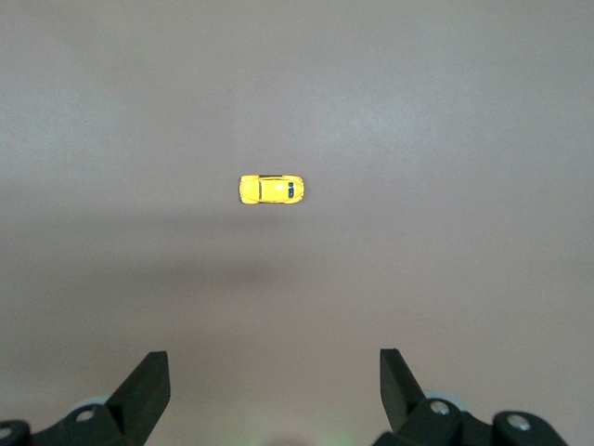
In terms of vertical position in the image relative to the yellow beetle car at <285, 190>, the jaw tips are further down.
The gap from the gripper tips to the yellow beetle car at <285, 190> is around 42.1 cm.
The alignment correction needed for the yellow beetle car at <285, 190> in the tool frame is 0.7 cm left and 6.7 cm up.
